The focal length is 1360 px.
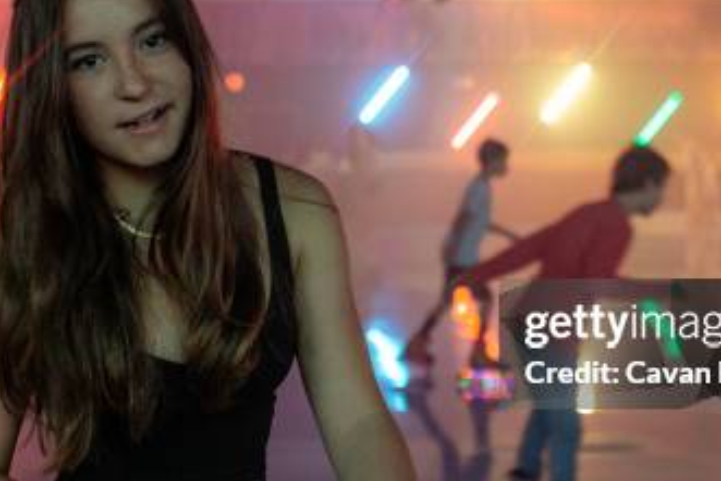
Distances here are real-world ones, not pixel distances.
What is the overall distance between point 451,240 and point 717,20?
1232 centimetres

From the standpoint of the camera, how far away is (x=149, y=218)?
3.83ft

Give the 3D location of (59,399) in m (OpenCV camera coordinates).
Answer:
(-0.24, 0.13, 1.09)

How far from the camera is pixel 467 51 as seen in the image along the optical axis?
725 inches

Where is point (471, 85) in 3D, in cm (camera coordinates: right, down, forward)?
(158, -220, 1922)

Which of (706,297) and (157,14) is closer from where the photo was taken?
(157,14)

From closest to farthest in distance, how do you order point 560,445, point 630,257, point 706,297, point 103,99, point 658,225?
1. point 103,99
2. point 560,445
3. point 706,297
4. point 630,257
5. point 658,225

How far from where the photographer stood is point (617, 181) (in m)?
4.31

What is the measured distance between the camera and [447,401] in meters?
6.20

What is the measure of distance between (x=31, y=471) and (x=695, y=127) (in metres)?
15.7

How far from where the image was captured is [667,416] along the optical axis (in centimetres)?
601

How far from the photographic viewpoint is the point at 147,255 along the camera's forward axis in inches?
45.4

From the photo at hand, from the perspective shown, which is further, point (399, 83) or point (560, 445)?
point (399, 83)

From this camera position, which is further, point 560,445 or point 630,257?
point 630,257

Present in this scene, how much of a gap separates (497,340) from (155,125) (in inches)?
278

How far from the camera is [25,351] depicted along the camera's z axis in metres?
1.10

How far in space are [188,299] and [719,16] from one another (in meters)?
17.8

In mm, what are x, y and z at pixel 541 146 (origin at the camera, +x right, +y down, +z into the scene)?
(2606, -1350, 19510)

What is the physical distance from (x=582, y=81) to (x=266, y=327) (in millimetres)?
18279

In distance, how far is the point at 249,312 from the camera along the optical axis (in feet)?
3.69

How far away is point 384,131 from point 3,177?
18.6 metres

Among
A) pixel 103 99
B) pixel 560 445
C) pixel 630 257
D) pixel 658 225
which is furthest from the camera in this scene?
pixel 658 225

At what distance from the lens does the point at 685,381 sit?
19.7 feet
